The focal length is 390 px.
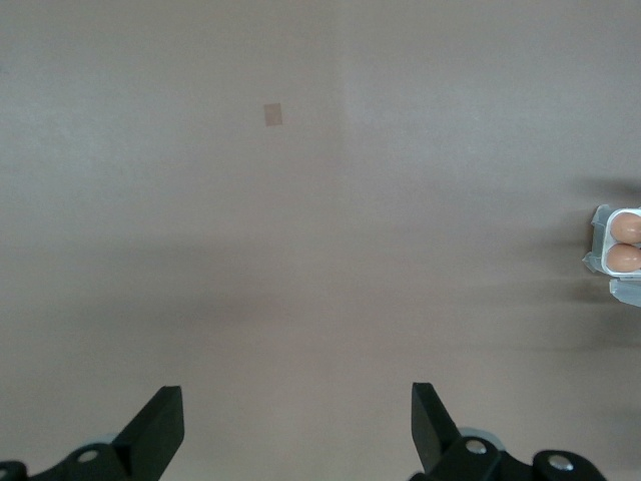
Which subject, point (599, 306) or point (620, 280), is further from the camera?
point (599, 306)

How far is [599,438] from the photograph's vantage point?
2.102 feet

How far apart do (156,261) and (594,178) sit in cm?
66.1

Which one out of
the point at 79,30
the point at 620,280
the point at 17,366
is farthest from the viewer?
the point at 17,366

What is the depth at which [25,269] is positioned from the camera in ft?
1.889

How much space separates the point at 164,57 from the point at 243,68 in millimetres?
109

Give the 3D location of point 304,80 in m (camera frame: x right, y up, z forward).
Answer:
(-0.026, 0.228, 0.538)

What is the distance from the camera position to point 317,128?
1.801ft

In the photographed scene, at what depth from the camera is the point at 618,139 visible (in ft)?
1.838

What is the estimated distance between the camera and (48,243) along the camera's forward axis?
1.869 ft

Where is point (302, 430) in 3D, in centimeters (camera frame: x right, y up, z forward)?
(-3.4, -30.2, 62.8)

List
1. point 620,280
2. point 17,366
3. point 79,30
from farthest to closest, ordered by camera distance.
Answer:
point 17,366 → point 620,280 → point 79,30

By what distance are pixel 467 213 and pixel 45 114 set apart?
2.031ft

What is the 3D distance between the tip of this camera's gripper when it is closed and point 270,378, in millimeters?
477

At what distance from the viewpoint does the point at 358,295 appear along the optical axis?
591 millimetres

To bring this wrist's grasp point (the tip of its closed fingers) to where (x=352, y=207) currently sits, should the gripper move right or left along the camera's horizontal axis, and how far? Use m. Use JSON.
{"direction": "right", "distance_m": 0.052}

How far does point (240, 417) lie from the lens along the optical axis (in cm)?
62.2

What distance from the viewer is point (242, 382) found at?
2.008 feet

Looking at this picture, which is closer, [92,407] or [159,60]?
[159,60]

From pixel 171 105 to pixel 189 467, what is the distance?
571mm

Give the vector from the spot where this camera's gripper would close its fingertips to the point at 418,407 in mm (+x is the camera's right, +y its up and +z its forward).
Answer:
(45, 2, -22)

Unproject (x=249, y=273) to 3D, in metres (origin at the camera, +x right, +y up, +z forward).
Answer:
(-0.110, -0.042, 0.583)

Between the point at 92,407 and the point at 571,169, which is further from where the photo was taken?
the point at 92,407

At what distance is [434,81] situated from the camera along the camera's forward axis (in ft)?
1.777

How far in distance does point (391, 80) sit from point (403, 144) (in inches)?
3.53

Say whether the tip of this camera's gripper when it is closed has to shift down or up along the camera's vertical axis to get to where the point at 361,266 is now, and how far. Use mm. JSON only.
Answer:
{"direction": "up", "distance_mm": 30}

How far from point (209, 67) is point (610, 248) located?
62.4 cm
